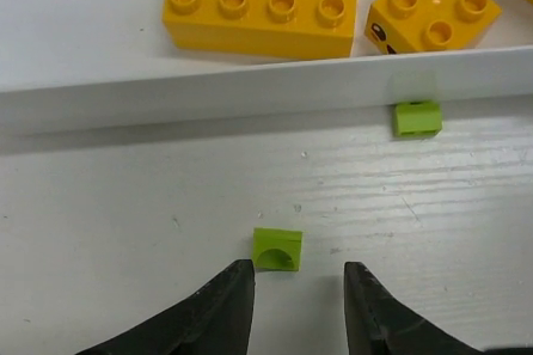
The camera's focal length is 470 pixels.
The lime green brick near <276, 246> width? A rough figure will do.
16 mm

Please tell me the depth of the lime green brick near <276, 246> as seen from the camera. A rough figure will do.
157 mm

